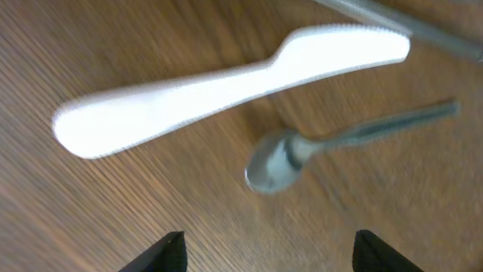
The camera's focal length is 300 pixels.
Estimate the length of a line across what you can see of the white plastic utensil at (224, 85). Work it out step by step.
Actual span: about 17.0 cm
Edges: (56, 138), (394, 32)
Apparent span = sqrt((394 - 56)^2 + (138 - 32)^2) = 354 px
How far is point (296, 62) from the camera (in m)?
0.145
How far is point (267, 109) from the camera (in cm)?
14.8
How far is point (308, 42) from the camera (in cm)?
14.5
